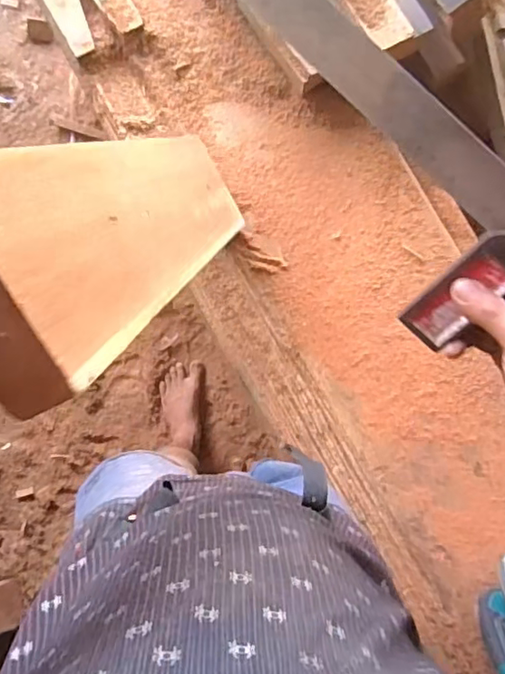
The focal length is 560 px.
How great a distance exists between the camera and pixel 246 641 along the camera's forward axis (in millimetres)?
297

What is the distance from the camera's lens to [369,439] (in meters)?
0.805

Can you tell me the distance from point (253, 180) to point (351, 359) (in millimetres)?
306

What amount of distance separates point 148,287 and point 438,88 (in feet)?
2.144

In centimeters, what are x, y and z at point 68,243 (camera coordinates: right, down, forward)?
(-11.7, -5.9, 35.3)

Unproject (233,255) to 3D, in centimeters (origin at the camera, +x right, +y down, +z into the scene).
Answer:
(-2.8, -12.1, 83.0)

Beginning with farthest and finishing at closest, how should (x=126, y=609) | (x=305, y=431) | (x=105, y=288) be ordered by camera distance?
(x=305, y=431)
(x=105, y=288)
(x=126, y=609)

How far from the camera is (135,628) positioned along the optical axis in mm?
307

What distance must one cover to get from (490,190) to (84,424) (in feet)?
4.008

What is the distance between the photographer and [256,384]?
80.6 centimetres

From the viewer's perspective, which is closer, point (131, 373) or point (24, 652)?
point (24, 652)

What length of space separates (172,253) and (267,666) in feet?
1.105

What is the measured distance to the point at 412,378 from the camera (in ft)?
2.688

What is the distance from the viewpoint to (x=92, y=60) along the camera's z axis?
849 millimetres

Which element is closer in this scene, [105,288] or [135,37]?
[105,288]

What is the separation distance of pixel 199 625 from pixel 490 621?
0.553 m

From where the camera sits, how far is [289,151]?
857 mm

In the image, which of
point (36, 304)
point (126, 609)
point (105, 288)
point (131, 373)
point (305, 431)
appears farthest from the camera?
point (131, 373)

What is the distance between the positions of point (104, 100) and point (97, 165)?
1.616ft

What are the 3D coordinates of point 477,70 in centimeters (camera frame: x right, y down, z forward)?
(33.9, -40.2, 85.3)

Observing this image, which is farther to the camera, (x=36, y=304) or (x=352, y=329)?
(x=352, y=329)

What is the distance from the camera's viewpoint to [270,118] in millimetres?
863

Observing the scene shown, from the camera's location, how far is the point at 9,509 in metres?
1.386
